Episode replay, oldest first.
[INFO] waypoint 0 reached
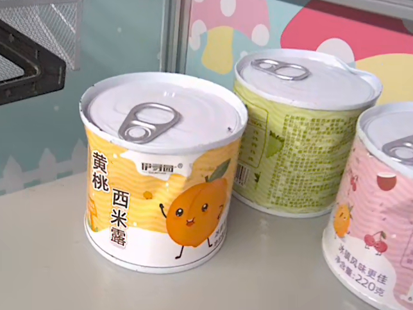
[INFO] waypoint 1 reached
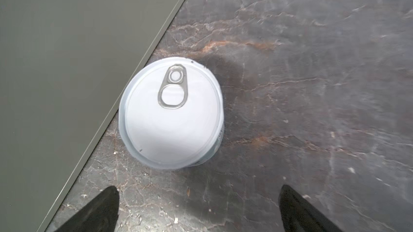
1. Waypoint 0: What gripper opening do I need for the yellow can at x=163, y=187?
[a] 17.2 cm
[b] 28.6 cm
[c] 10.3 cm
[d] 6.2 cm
d
